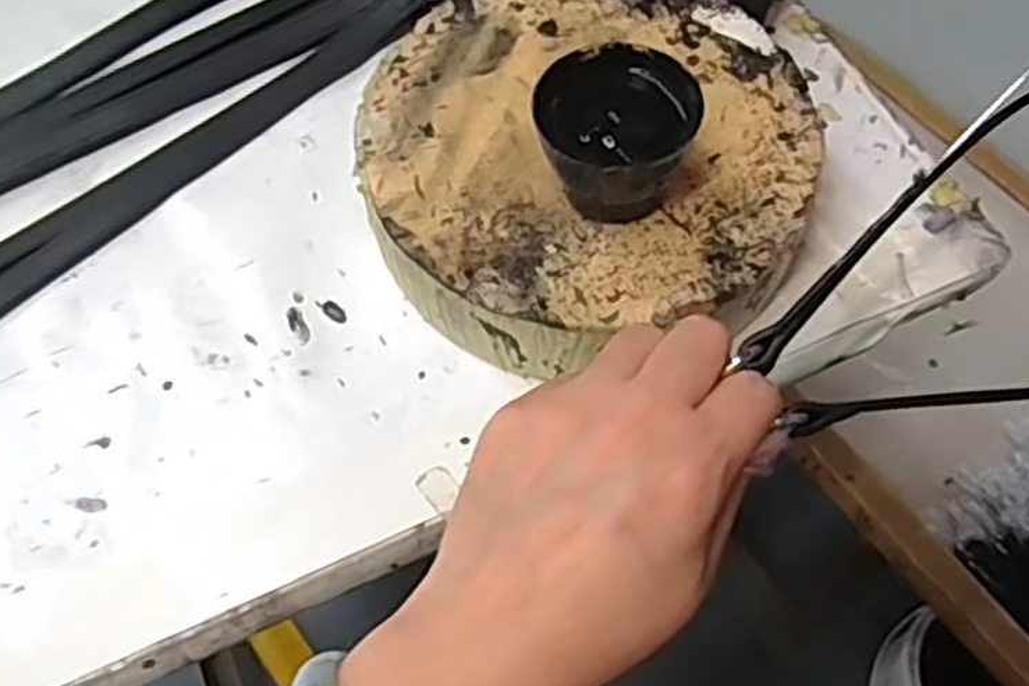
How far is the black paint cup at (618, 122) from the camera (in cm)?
37.5
